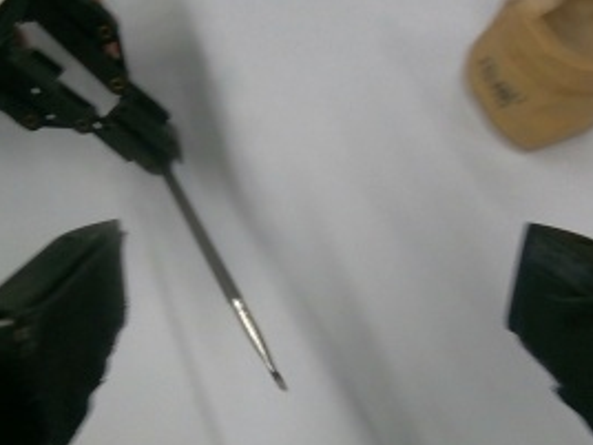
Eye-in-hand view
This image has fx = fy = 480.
Q: What's the distance from my viewpoint to point (333, 94)?
A: 317 mm
Q: Along the viewing direction, how far away is point (293, 193)?
A: 290 mm
Q: Please compare point (138, 60) and point (532, 138) and say which is nearer to the camera.
A: point (532, 138)
Q: Is point (423, 277) further back in the scene than point (410, 89)?
A: no
Q: Find the real distance, not the image one, between point (423, 277) and point (138, 60).
A: 241 mm
Q: Report the depth value at point (9, 229).
A: 285 mm
Q: Can you measure point (532, 138) to point (333, 94)?
A: 121 mm
Q: How far would I have to move to get from point (293, 193) to point (410, 89) in a straight line?
A: 106 mm
